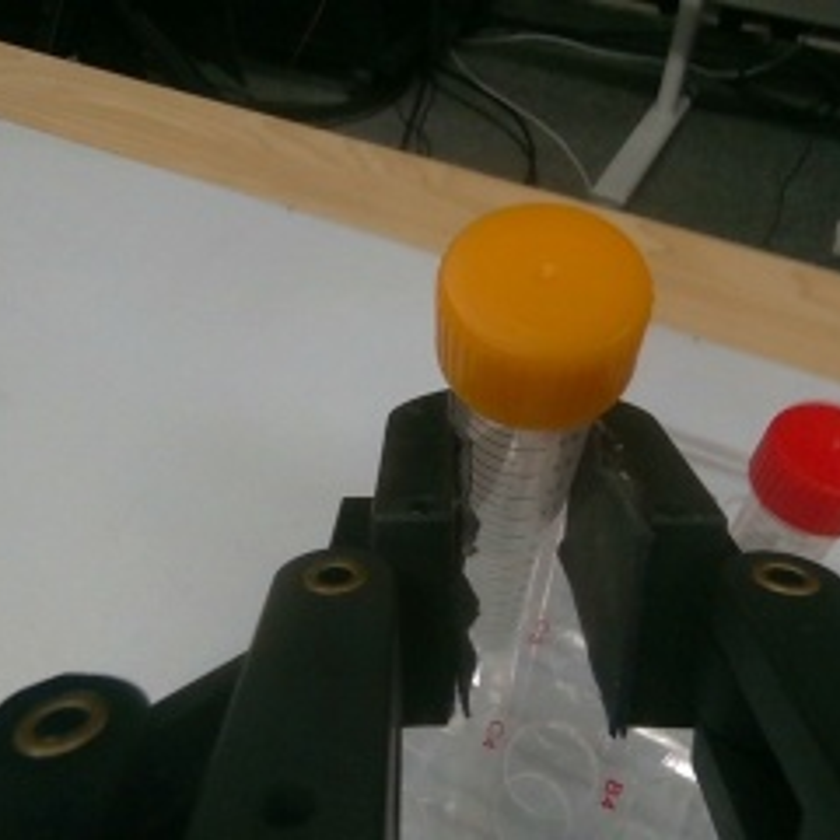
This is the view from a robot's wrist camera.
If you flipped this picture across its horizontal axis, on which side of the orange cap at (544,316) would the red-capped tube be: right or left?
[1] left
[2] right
2
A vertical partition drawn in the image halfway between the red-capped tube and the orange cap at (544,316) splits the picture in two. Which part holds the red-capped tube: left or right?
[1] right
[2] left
1
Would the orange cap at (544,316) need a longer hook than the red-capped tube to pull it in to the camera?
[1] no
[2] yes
1
